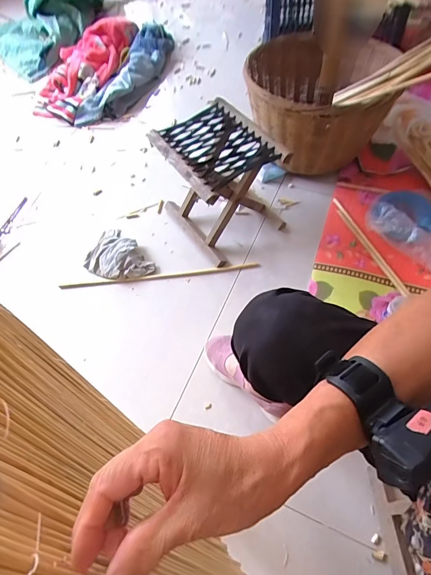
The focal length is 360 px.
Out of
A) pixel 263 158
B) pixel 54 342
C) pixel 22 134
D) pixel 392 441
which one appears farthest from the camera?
pixel 22 134

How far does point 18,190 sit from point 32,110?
0.392 metres

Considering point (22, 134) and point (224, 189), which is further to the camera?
point (22, 134)

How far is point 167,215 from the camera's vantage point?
102.1 centimetres

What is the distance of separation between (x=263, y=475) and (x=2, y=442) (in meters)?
0.179

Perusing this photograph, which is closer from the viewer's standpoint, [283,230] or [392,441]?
[392,441]

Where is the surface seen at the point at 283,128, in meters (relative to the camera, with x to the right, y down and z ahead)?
(0.174, -0.407, 0.916)

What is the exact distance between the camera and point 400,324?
29.6 centimetres

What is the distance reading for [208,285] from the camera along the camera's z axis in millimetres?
921

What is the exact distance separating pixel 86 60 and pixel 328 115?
36.82 inches

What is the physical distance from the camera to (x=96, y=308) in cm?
91.3

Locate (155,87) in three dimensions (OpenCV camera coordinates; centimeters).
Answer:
(-21.7, -72.9, 130.0)

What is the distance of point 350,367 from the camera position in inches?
10.84

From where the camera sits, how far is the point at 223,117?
0.843 meters

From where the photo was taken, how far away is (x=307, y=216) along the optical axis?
1.040 metres

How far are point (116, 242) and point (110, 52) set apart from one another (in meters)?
0.787

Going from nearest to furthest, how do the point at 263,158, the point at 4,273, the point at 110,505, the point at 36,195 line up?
the point at 110,505 → the point at 263,158 → the point at 4,273 → the point at 36,195

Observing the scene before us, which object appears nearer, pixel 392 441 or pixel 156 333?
pixel 392 441

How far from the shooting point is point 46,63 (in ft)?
4.477

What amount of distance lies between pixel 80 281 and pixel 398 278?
814 millimetres

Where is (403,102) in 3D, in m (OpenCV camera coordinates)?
(0.649, -0.640, 1.238)

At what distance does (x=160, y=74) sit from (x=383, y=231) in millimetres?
965

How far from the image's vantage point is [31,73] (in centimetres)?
138.7
